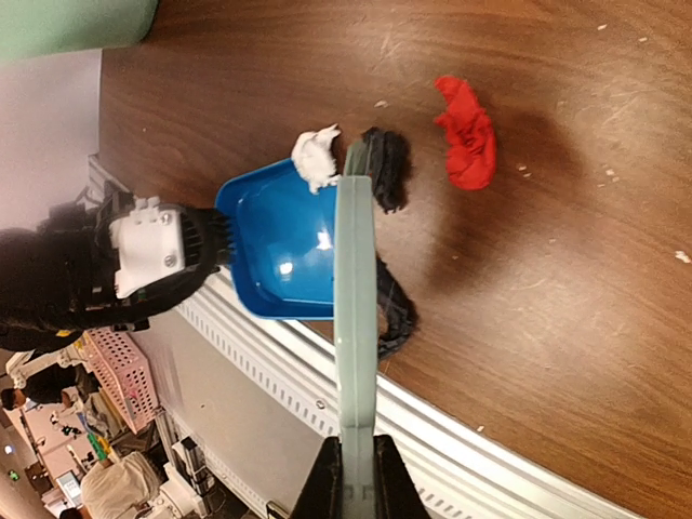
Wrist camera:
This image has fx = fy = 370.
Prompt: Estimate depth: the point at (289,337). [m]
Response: Looks like 0.339 m.

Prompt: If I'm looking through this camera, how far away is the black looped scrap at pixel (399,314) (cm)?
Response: Roughly 24.9 cm from the viewpoint.

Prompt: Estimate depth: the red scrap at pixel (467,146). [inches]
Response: The red scrap at pixel (467,146) sits about 7.2 in away.

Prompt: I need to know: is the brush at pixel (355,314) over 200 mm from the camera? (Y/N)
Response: N

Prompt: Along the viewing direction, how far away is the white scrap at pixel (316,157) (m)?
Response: 0.244 m or so.

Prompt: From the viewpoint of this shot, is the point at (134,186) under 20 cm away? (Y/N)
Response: N

